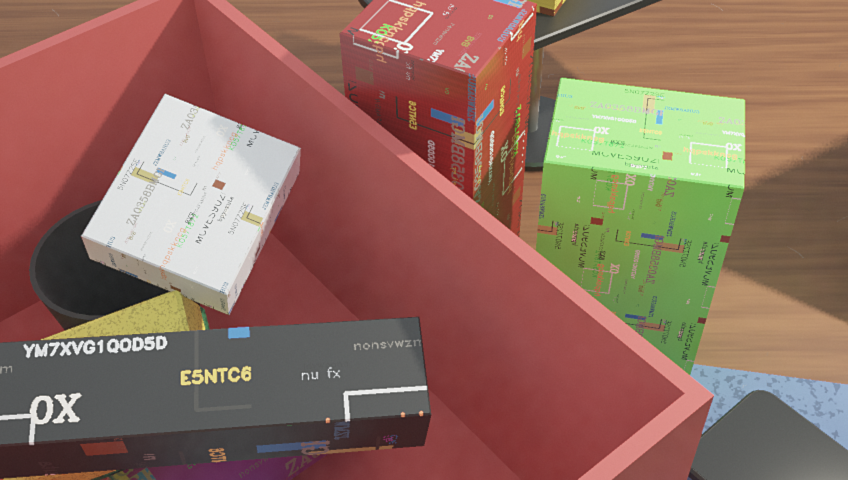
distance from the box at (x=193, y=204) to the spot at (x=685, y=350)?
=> 27.2 cm
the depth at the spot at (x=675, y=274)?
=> 52.8 cm
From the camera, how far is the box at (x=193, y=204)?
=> 50.7 cm
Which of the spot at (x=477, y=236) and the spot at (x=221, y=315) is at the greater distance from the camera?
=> The spot at (x=221, y=315)
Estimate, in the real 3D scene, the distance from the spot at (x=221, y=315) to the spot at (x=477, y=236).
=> 23.5 cm
